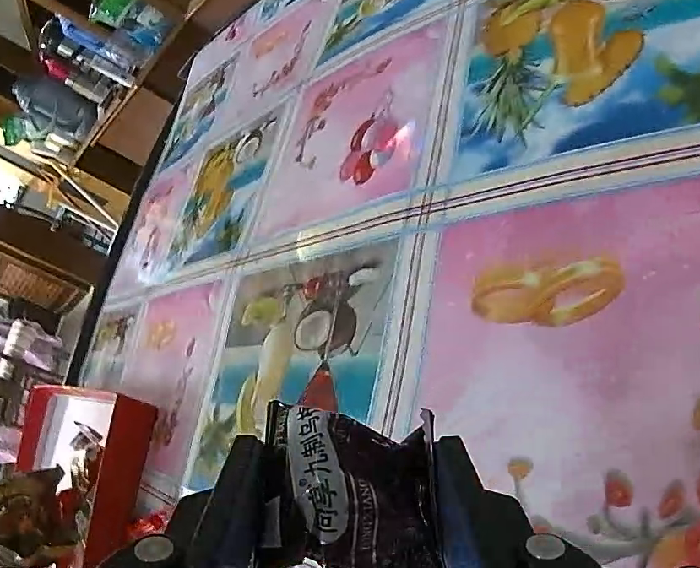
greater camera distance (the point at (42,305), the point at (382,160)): The point at (42,305)
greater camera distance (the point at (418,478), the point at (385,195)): The point at (385,195)
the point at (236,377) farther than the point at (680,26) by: 11.6 cm
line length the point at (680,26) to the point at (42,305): 482.6 cm
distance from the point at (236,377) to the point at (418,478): 18.1 cm
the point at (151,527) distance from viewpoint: 27.3 cm
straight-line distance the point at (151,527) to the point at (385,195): 23.4 cm
